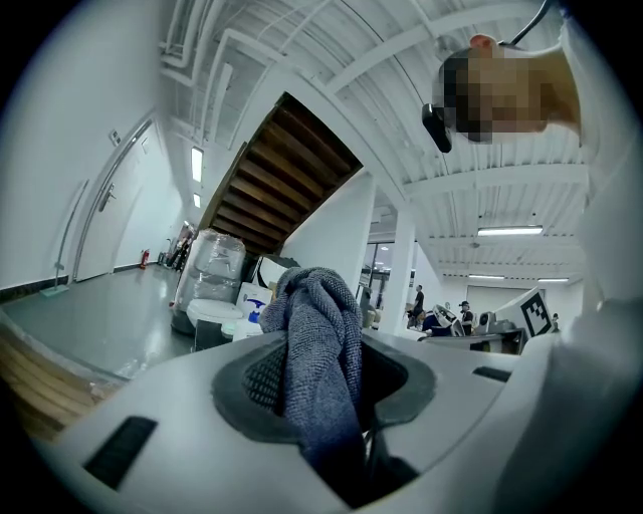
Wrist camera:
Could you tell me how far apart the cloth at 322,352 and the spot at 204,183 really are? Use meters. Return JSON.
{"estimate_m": 4.317}
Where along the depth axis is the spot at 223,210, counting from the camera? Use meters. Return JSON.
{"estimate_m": 1.973}
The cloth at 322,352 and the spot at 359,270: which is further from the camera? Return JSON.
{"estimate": "spot at 359,270"}
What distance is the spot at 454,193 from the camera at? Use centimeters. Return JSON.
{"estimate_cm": 171.0}
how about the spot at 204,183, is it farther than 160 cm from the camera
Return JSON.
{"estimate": true}
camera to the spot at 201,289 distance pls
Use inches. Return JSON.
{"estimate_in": 46.5}
